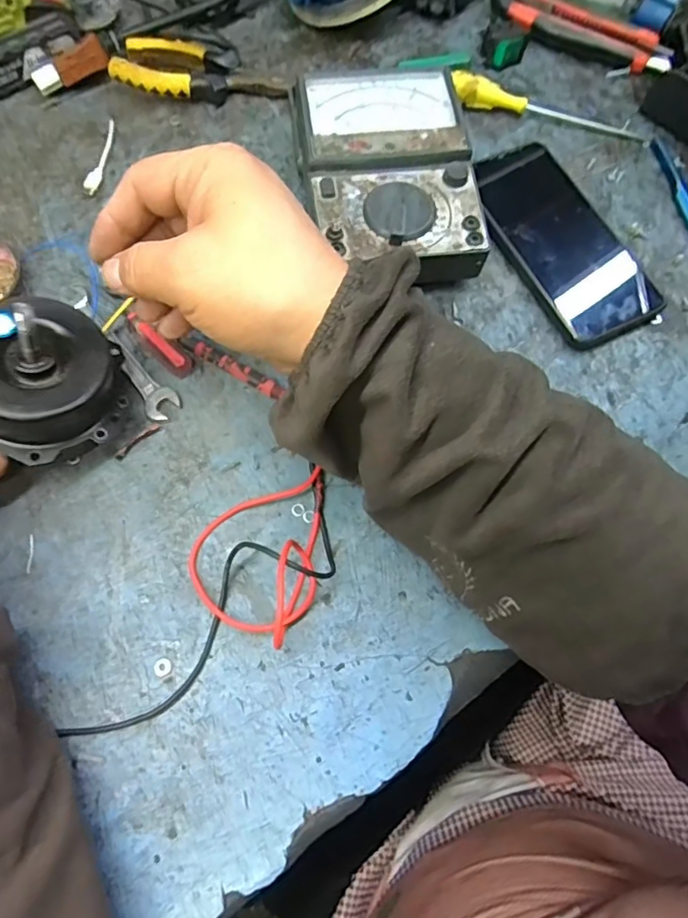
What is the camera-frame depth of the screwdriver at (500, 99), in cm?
43.8
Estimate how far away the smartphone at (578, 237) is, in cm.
39.3
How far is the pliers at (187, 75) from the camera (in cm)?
44.1
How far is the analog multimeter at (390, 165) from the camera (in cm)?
39.0
